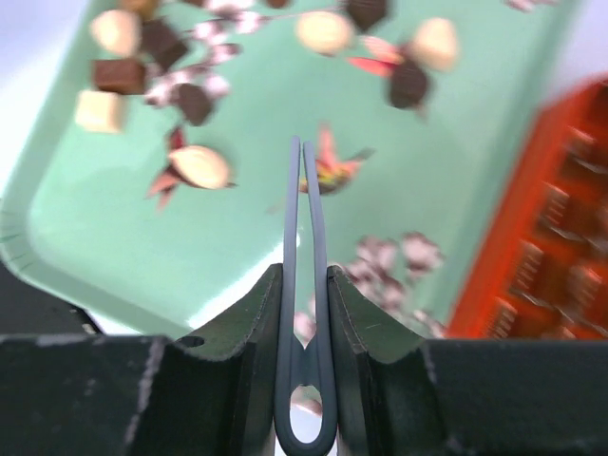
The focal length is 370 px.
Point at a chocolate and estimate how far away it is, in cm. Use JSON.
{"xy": [121, 76], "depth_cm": 24.9}
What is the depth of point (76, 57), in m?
0.254
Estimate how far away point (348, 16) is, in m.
0.258
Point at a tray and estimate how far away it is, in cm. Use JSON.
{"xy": [83, 237], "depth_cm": 26.2}
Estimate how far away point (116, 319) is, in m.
0.245
